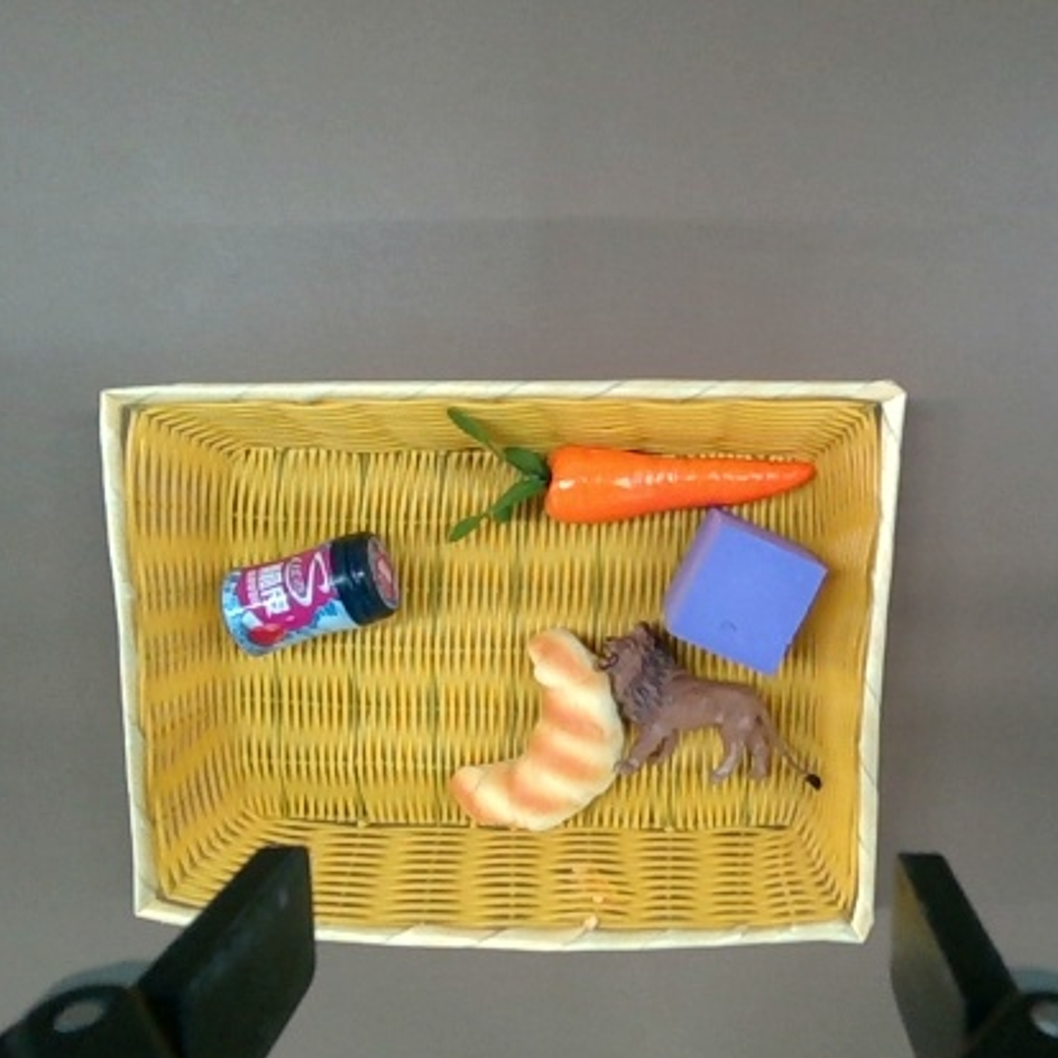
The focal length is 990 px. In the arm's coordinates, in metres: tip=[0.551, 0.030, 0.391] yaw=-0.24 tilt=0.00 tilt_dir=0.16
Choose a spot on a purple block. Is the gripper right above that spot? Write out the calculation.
Purple block: at (742, 589)
Where the gripper would land: (650, 543)
Error right in the image ≈ 0.046 m
Error up in the image ≈ -0.015 m
Image right, in the arm's axes = (cos(yaw), sin(yaw)) = (cos(-0.24), sin(-0.24)) = (0.971, -0.238)
Image up, in the arm's axes = (-sin(yaw), cos(yaw)) = (0.238, 0.971)
Move = error right × image right + error up × image up = 0.046 × (0.971, -0.238) + (-0.015) × (0.238, 0.971) = (0.041, -0.026) m
Target = tip + move = (0.551, 0.030) + (0.041, -0.026) = (0.592, 0.004) m
Length of the move = √(0.041² + (-0.026)²) = 0.049 m
Lined up (within 0.02 m)? 0.049 ≥ 0.02, so no
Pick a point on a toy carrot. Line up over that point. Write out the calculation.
Toy carrot: at (589, 484)
Where the gripper would land: (650, 543)
Error right in the image ≈ -0.030 m
Error up in the image ≈ 0.036 m
Image right, in the arm's axes = (cos(yaw), sin(yaw)) = (cos(-0.24), sin(-0.24)) = (0.971, -0.238)
Image up, in the arm's axes = (-sin(yaw), cos(yaw)) = (0.238, 0.971)
Move = error right × image right + error up × image up = -0.030 × (0.971, -0.238) + 0.036 × (0.238, 0.971) = (-0.021, 0.042) m
Target = tip + move = (0.551, 0.030) + (-0.021, 0.042) = (0.530, 0.072) m
Length of the move = √((-0.021)² + 0.042²) = 0.047 m
Already lined up (within 0.02 m)? 0.047 ≥ 0.02, so no
